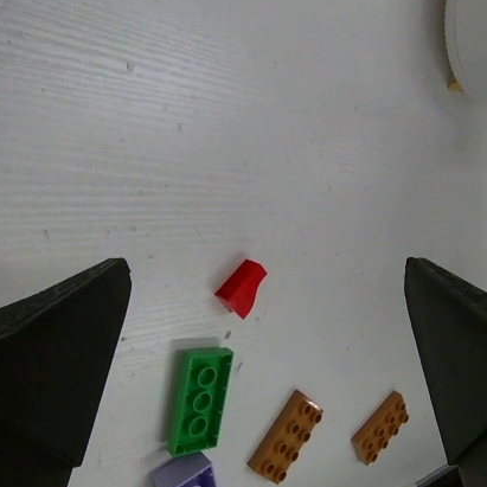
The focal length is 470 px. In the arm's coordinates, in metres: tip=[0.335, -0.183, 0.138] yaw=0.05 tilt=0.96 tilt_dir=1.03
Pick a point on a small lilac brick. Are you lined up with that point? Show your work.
Small lilac brick: pixel (185, 476)
Spot straight below the gripper: (123, 222)
Error right in the picture ≈ 0.024 m
Error up in the picture ≈ -0.155 m
Picture right, in the arm's axes = (cos(yaw), sin(yaw)) = (cos(0.05), sin(0.05)) = (0.999, 0.050)
Picture up, in the arm's axes = (-sin(yaw), cos(yaw)) = (-0.050, 0.999)
Move = error right * picture right + error up * picture up = 0.024 * (0.999, 0.050) + (-0.155) * (-0.050, 0.999) = (0.032, -0.154) m
Goal = tip + move = (0.335, -0.183) + (0.032, -0.154) = (0.367, -0.337) m
Distance to move = sqrt(0.032^2 + (-0.154)^2) = 0.157 m
Lined up (within 0.02 m)? 0.157 >= 0.02, so no
